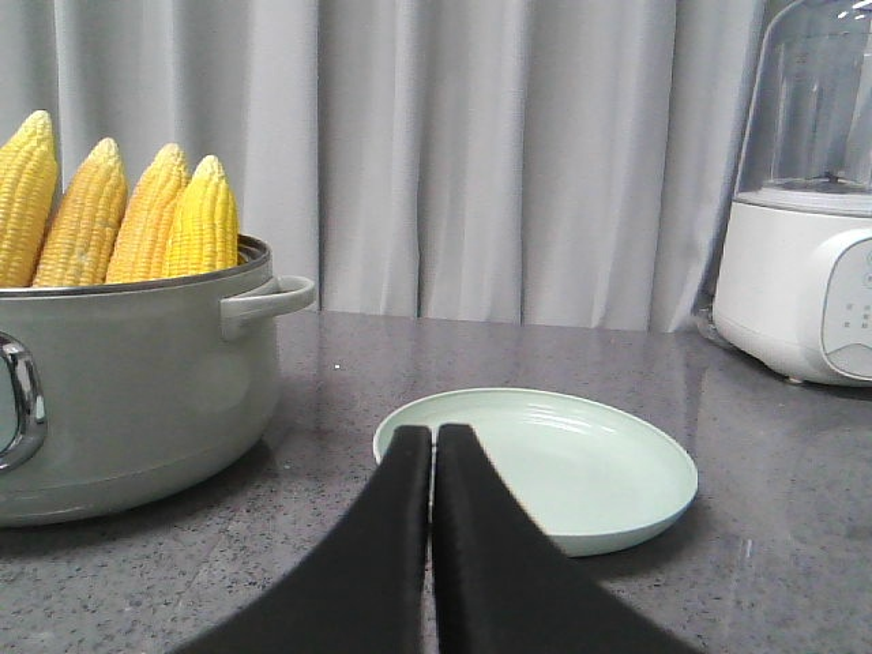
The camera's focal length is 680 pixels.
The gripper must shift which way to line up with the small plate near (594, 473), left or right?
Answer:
right
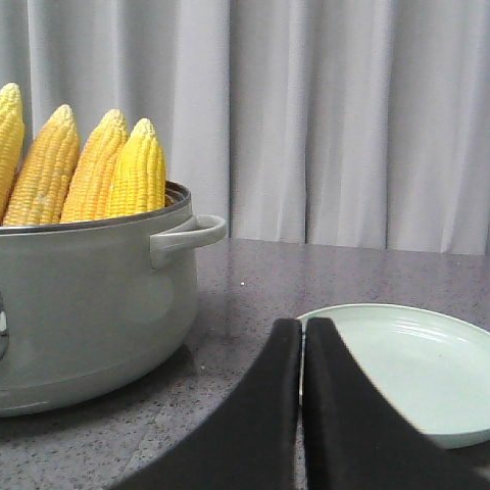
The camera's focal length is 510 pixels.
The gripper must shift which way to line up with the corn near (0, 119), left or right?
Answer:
left
